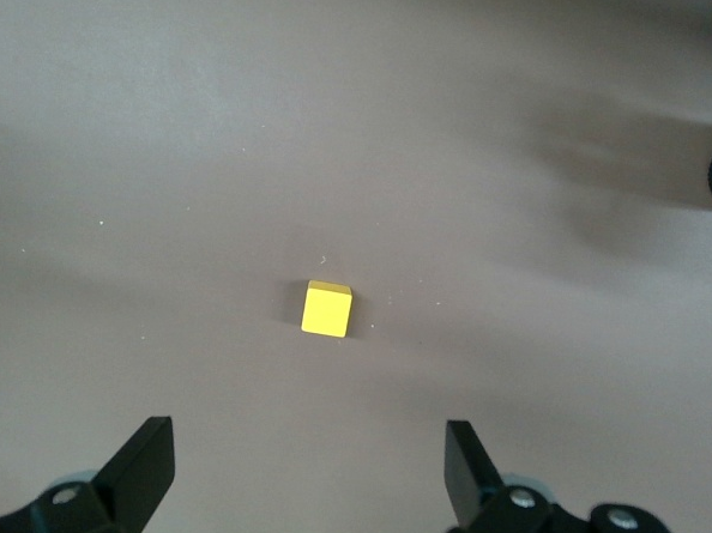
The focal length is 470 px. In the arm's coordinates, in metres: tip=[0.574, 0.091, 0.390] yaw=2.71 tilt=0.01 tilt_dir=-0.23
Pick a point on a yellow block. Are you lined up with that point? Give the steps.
Yellow block: pixel (330, 300)
Going straight down, the gripper lands at: (337, 273)
Gap right in the image ≈ -0.007 m
Gap up in the image ≈ -0.022 m
Image right, in the arm's axes = (cos(yaw), sin(yaw)) = (cos(2.71), sin(2.71)) = (-0.908, 0.418)
Image up, in the arm's axes = (-sin(yaw), cos(yaw)) = (-0.418, -0.908)
Move = gap right × image right + gap up × image up = -0.007 × (-0.908, 0.418) + (-0.022) × (-0.418, -0.908) = (0.016, 0.017) m
Target = tip + move = (0.574, 0.091) + (0.016, 0.017) = (0.590, 0.108) m
Distance to move = √(0.016² + 0.017²) = 0.023 m
Lined up (within 0.02 m)? 0.023 ≥ 0.02, so no
